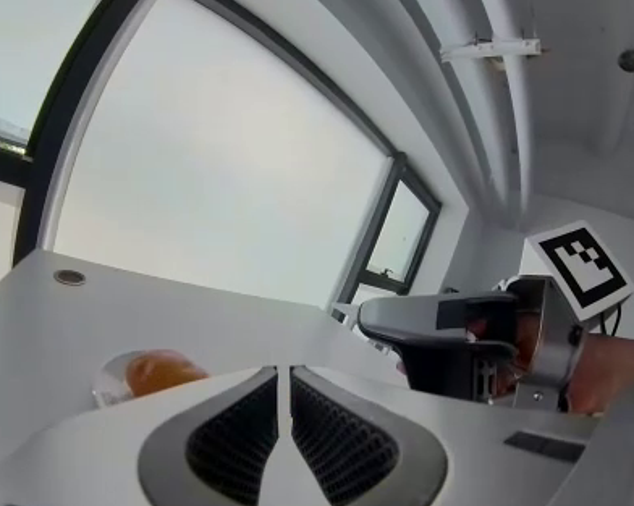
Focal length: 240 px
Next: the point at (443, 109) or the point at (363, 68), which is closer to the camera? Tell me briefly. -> It looks like the point at (363, 68) is nearer.
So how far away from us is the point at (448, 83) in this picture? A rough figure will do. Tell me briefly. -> Roughly 1046 mm from the viewpoint.
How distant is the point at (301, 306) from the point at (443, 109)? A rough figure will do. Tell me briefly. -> That's roughly 1378 mm.
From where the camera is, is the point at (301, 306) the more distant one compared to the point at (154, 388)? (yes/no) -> yes
